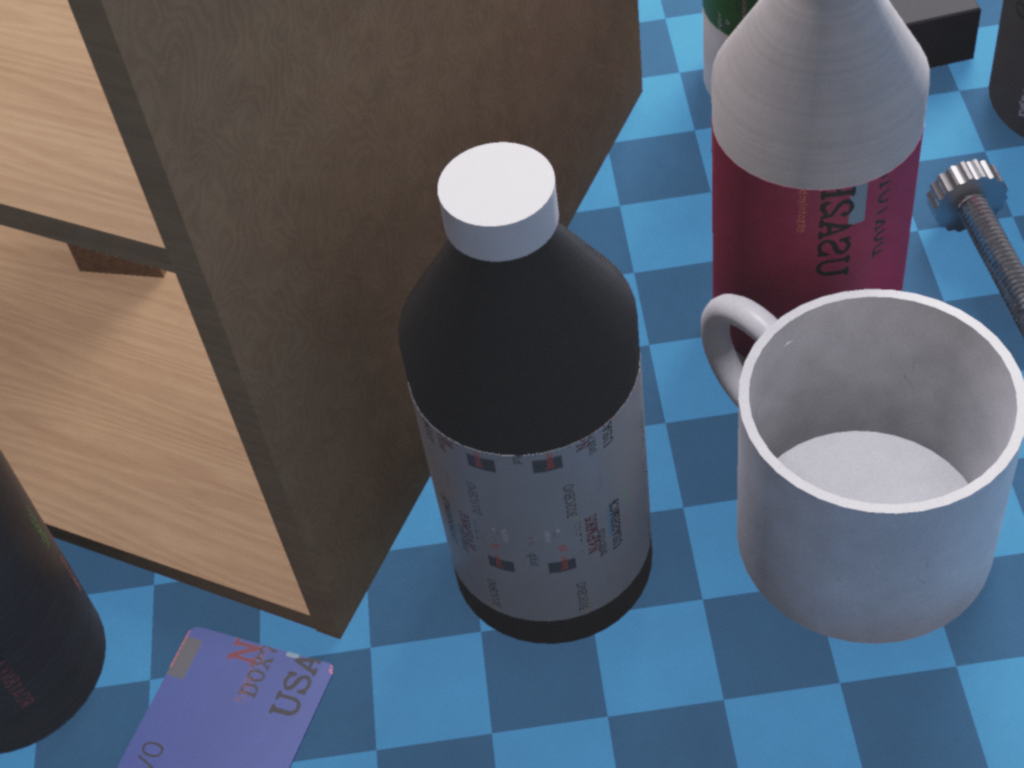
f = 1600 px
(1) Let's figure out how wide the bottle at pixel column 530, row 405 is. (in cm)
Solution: 6.5
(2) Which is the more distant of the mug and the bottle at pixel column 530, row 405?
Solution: mug
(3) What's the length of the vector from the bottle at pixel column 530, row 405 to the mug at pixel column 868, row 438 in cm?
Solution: 17.7
